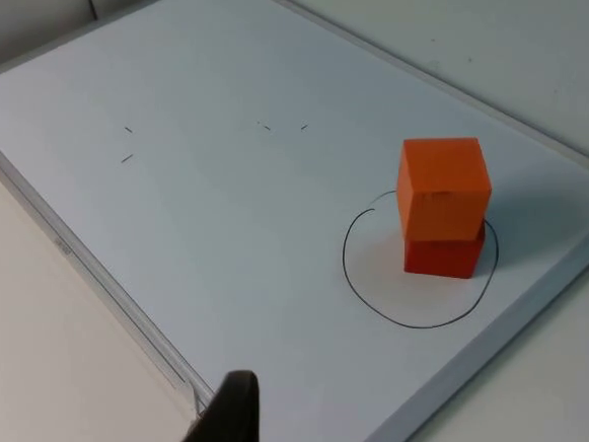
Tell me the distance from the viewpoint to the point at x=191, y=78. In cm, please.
66.7
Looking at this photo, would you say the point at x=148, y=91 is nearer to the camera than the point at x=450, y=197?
No
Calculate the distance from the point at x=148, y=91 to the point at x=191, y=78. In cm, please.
4.7
